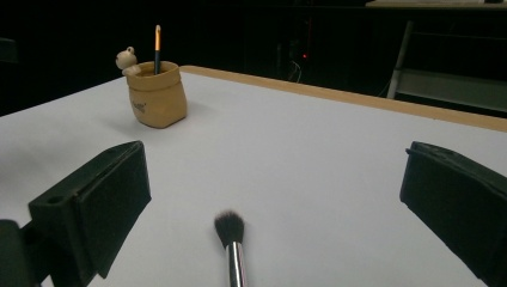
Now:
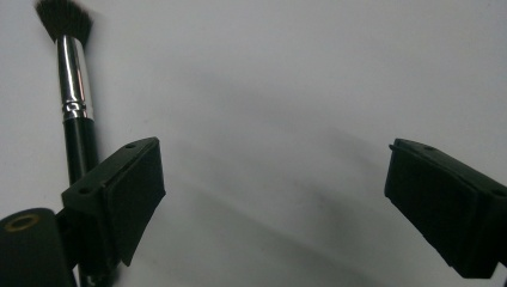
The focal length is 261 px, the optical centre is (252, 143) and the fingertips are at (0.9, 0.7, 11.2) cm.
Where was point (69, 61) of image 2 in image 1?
[237, 264]
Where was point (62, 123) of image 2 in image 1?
out of view
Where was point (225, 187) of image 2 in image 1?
out of view
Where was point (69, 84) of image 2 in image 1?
[237, 282]
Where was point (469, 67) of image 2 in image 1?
out of view
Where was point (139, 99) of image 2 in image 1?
out of view
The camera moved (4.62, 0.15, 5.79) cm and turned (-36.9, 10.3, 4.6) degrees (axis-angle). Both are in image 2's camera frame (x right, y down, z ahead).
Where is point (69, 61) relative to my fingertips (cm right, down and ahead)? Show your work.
In image 1: (237, 264)
Lens distortion: small
With the camera's turn undone = (237, 264) rotated by (36.9, -10.3, -4.6) degrees = (193, 91)
Parallax in x = 193 − 69 = 124 px
Pixels from centre = 193 − 252 = -59 px
Depth = (focal length × move right − pixels from centre × move ahead) / parallax = (261 × 4.62 − (-59) × 5.79) / 124 = (1205.82 − (-341.61)) / 124 = 1547.43 / 124 = 12.5 cm
Right of the camera ≈ -8.9 cm
Down from the camera ≈ -4.0 cm
From the fingertips = (right, down, depth) − fingertips = (-8.9, -4.0, 12.5) − (0.9, 0.7, 11.2) = (-9.8, -4.7, 1.3) cm
Between the fingers? no
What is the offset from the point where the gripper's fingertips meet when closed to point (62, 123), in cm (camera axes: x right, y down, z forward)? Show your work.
In image 1: out of view, so can't triangulate
Estimated depth ≈ 11.7 cm
Right of the camera = (x − centre x) × depth / focal length = (62 − 252) × 11.7 / 261 = -8.5 cm
Down from the camera = (y − centre y) × depth / focal length = (123 − 143) × 11.7 / 261 = -0.9 cm
From the fingertips = (right, down, depth) − fingertips = (-8.5, -0.9, 11.7) − (0.9, 0.7, 11.2) = (-9.4, -1.6, 0.5) cm
Between the fingers? no
